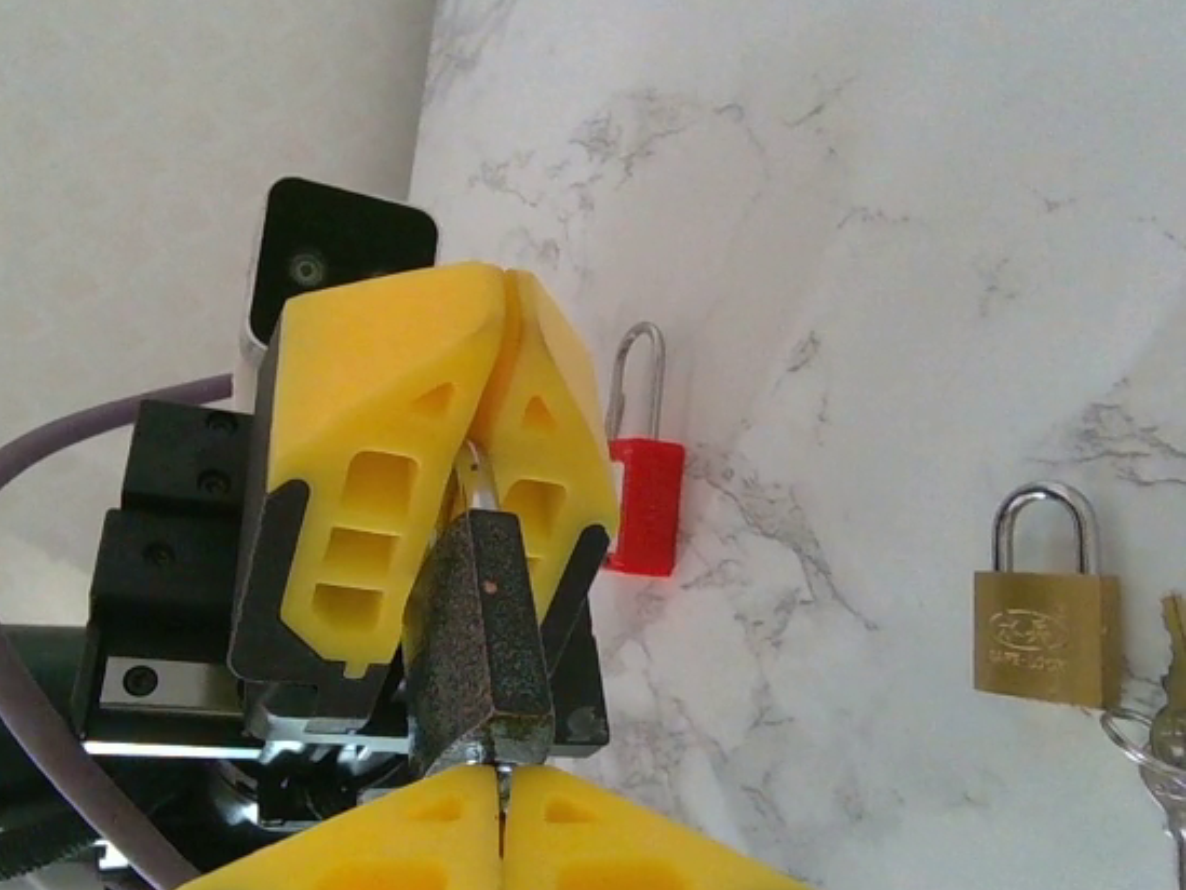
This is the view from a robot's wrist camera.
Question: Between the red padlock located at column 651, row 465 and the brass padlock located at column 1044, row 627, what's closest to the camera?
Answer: Looks like the brass padlock.

